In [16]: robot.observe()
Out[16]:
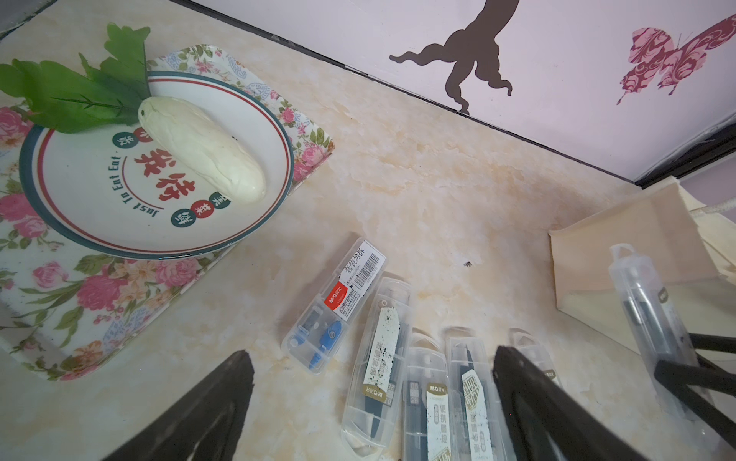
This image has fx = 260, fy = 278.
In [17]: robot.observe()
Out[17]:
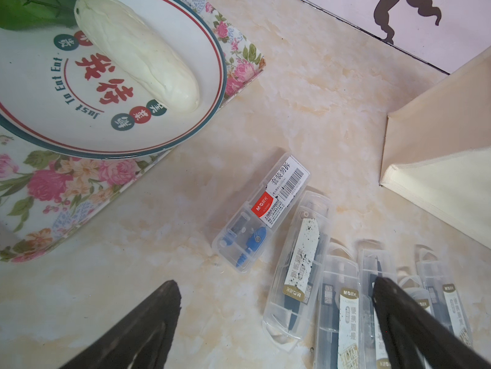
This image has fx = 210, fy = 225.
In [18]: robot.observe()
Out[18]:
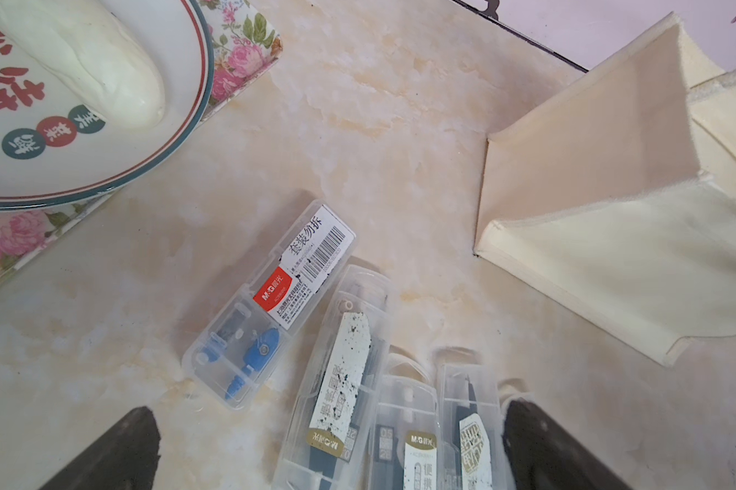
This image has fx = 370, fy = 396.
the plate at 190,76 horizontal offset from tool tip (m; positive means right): -0.086
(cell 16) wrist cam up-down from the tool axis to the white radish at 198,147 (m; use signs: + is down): -0.042
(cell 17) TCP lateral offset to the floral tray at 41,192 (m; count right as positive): -0.186
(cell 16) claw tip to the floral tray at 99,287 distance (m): 0.226
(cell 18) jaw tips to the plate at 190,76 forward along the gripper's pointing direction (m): 0.185
